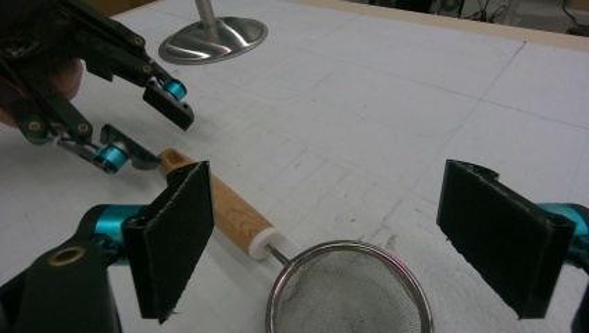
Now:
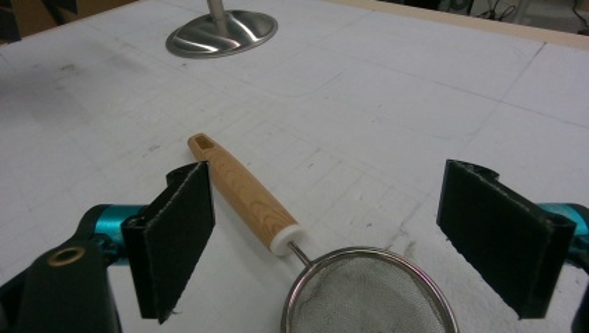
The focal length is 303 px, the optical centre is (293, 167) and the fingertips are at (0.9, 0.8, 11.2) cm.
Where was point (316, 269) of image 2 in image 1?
[295, 267]
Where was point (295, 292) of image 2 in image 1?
[277, 289]
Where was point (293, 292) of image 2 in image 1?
[275, 289]
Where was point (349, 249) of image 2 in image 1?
[328, 243]
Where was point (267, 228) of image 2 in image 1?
[244, 233]
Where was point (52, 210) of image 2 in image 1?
[48, 214]
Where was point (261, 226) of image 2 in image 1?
[238, 232]
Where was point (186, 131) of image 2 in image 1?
[178, 135]
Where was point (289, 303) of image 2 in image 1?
[272, 300]
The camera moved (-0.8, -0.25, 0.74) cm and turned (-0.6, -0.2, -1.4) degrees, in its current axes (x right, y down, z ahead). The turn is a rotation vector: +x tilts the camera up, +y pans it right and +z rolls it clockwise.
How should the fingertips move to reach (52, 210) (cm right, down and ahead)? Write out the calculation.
Match in image 1: (48, 214)
Lens distortion: small
Corrected for the turn = (48, 214) rotated by (0.6, 0.2, 1.4) degrees = (49, 205)
Parallax in y = 205 - 210 = -5 px, too small to triangulate
Estimated depth ≈ 20.3 cm
Right of the camera ≈ -16.4 cm
Down from the camera ≈ 2.9 cm
Offset = (right, down, depth) - fingertips = (-16.4, 2.9, 20.3) - (0.9, 0.8, 11.2) = (-17.3, 2.1, 9.1) cm
If I closed now, would that point be between the fingertips? no
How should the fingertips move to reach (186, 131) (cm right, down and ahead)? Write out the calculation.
Match in image 1: (178, 135)
Lens distortion: small
Corrected for the turn = (178, 135) rotated by (0.6, 0.2, 1.4) degrees = (180, 129)
Parallax in x = 180 - 186 = -6 px, too small to triangulate
Estimated depth ≈ 25.2 cm
Right of the camera = (x - centre x) · depth / focal length = (186 - 293) · 25.2 / 303 = -8.9 cm
Down from the camera = (y - centre y) · depth / focal length = (131 - 167) · 25.2 / 303 = -3.0 cm
Offset = (right, down, depth) - fingertips = (-8.9, -3.0, 25.2) - (0.9, 0.8, 11.2) = (-9.8, -3.8, 14.0) cm
If I closed now, would that point be between the fingertips? no
